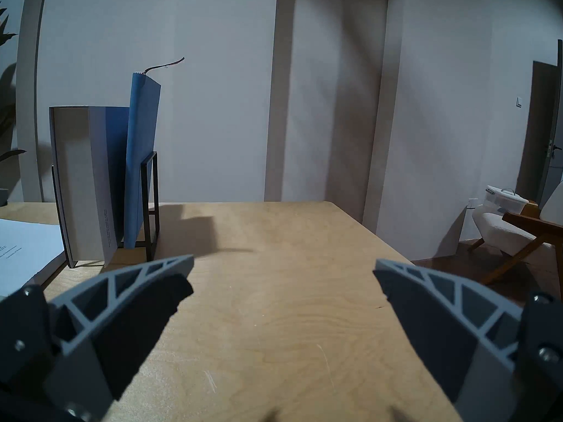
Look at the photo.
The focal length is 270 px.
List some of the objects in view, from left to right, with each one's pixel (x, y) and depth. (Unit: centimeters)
1. thick white book: [88, 143]; 23.8 cm
2. blue book: [117, 118]; 30.7 cm
3. blue book: [145, 93]; 29.5 cm
4. black metal bookend: [147, 243]; 35.2 cm
5. white box: [504, 201]; 173.7 cm

